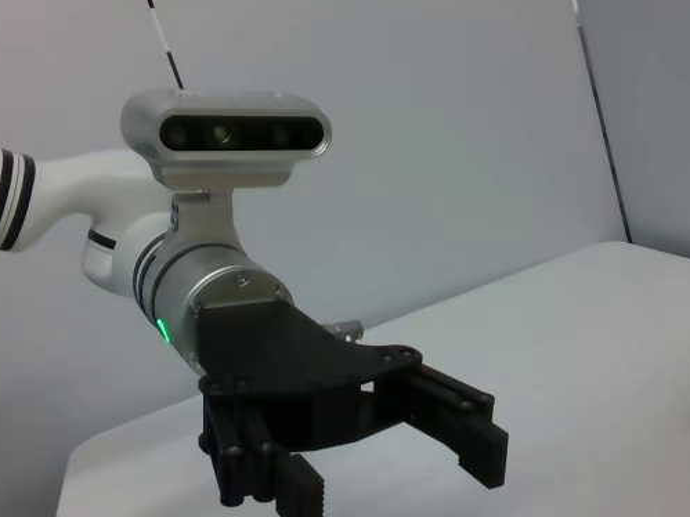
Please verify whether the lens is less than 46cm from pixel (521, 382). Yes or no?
no

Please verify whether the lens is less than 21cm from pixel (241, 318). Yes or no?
no

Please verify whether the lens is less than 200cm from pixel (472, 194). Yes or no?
yes

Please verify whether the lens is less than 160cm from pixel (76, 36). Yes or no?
yes

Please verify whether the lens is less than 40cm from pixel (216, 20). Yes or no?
no

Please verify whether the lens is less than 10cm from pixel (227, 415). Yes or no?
no

